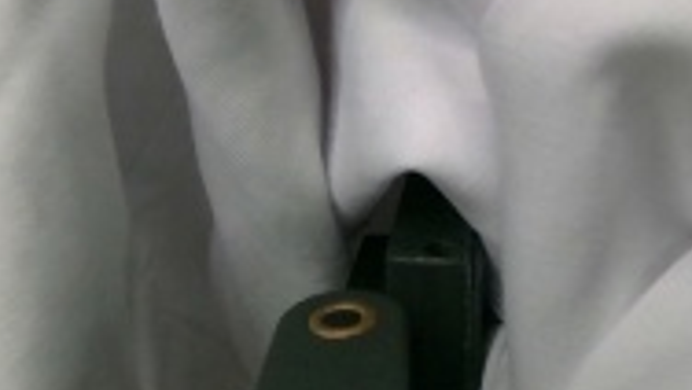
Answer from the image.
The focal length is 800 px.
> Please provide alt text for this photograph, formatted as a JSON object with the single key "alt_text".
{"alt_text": "Close-up of draped, pale fabric with soft folds, with dark gripper parts at the bottom."}
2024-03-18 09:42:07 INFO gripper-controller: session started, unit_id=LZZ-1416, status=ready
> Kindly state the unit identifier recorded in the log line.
The unit identifier recorded in the log line is LZZ-1416.
> What distance separates the white cloth at (642, 130) from the camera?
0.063 m
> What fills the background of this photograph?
Folds of pale grey-white fabric
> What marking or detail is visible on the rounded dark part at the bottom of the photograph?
It bears a brass-coloured ring around a dark hole.
